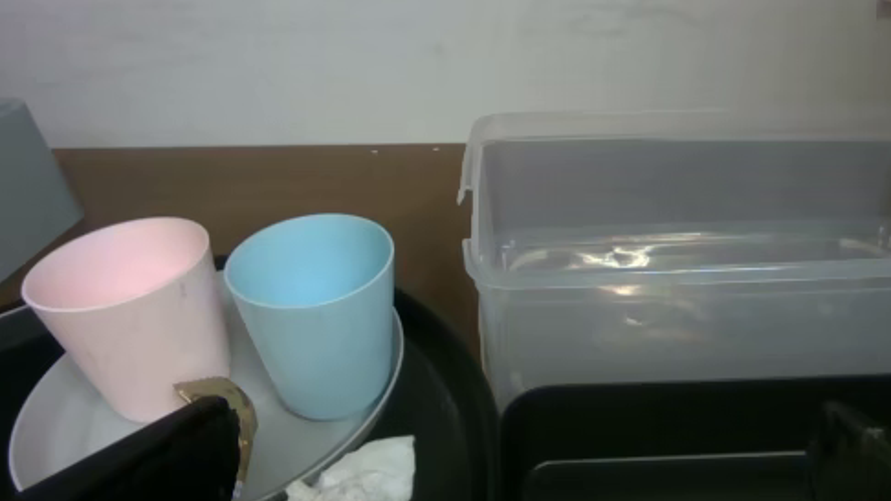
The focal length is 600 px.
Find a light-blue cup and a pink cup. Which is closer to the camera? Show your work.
Light-blue cup: pixel (310, 268), depth ≈ 32.0 cm
Pink cup: pixel (164, 307), depth ≈ 26.7 cm
Depths: 26.7 < 32.0
Answer: pink cup
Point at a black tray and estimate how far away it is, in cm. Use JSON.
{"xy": [644, 463], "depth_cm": 28.6}
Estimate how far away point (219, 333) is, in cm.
30.5
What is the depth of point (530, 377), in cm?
28.4
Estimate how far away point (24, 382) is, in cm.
33.8
